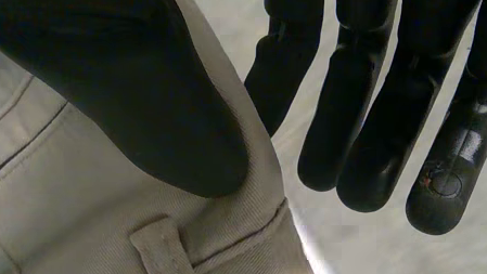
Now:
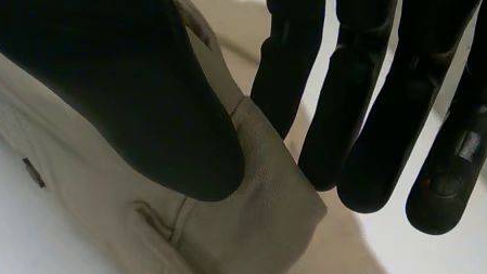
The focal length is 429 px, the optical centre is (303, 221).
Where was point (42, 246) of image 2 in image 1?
out of view
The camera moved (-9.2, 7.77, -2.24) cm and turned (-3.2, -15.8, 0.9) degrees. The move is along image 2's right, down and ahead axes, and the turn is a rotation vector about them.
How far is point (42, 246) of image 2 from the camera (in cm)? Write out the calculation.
Same point in image 1: out of view, so can't triangulate
Estimated depth ≈ 24.9 cm
